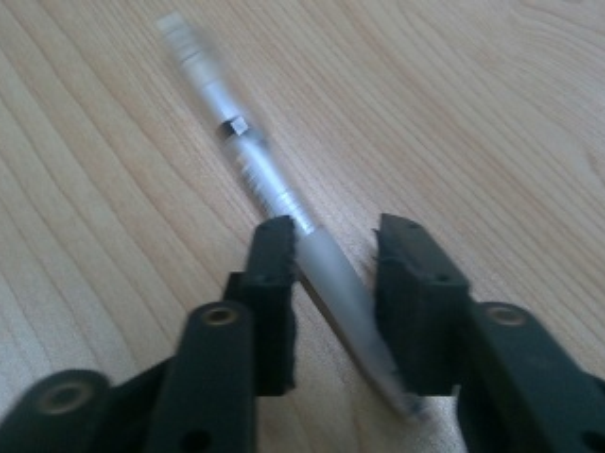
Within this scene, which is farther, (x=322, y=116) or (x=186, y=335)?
(x=322, y=116)

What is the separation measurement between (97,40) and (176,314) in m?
0.106

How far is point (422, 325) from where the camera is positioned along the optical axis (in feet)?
0.236

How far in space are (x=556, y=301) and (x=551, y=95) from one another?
6.9cm

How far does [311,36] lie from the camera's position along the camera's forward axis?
0.145 metres

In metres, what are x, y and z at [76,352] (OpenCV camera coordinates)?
(-0.060, 0.033, 0.108)

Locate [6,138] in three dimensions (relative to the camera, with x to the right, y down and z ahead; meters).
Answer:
(-0.097, -0.029, 0.132)

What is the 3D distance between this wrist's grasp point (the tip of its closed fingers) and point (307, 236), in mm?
8

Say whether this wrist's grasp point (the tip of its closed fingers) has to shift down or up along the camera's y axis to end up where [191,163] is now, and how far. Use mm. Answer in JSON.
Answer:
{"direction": "up", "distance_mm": 26}

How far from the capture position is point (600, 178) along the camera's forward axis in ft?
0.402

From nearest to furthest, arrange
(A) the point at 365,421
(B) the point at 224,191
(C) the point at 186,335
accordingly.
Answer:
(C) the point at 186,335 < (A) the point at 365,421 < (B) the point at 224,191

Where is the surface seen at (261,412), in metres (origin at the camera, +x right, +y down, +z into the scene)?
(-0.010, 0.046, 0.101)

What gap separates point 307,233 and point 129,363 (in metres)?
0.058

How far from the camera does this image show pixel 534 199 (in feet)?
0.395

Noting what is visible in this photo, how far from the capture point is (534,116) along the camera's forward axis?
0.131 meters

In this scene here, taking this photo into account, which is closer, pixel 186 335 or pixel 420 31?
pixel 186 335

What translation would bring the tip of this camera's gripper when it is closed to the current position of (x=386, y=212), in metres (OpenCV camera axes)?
(0.016, -0.010, 0.008)

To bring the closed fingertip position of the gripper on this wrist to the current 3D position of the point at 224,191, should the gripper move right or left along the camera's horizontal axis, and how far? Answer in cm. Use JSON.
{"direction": "left", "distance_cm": 3.2}

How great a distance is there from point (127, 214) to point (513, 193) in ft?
0.376

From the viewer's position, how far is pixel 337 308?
0.103 m

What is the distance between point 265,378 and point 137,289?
0.055 metres

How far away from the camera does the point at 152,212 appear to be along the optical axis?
122mm

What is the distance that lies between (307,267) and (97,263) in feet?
0.198

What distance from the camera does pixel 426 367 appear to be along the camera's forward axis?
0.074m

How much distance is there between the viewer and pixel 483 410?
0.206 ft

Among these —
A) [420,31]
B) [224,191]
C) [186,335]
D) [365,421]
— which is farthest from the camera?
[420,31]
